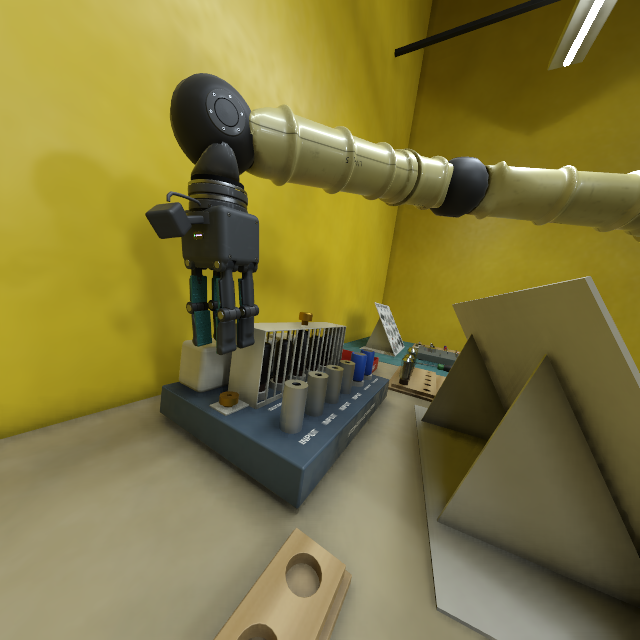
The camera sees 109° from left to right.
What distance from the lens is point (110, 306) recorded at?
0.36 m

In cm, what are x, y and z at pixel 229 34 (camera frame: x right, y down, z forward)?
(-18.2, -57.4, 45.1)

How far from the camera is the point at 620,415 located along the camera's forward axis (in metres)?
0.16

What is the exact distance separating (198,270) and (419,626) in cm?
38.1

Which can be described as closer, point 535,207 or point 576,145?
point 535,207

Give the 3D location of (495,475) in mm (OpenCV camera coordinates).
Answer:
(179, 159, 229)

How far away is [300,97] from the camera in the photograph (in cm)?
66.5

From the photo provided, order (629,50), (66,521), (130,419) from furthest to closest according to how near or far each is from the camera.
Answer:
(629,50)
(130,419)
(66,521)

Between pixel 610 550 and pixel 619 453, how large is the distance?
0.361ft

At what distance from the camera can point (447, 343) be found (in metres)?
1.88

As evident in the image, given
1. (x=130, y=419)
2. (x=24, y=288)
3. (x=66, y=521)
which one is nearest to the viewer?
(x=66, y=521)

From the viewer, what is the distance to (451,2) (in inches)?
72.91

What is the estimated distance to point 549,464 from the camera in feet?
0.70

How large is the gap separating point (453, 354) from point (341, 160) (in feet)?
4.19

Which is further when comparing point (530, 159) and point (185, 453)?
point (530, 159)

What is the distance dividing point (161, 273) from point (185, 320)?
103 mm

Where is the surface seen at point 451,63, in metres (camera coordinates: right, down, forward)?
(1.086, -2.118, 1.855)

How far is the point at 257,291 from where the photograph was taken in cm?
64.1

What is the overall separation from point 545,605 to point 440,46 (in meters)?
3.17

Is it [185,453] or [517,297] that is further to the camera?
[185,453]

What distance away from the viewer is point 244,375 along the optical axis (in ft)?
1.12

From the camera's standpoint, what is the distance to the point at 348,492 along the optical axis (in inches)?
10.82

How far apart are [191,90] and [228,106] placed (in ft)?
0.10
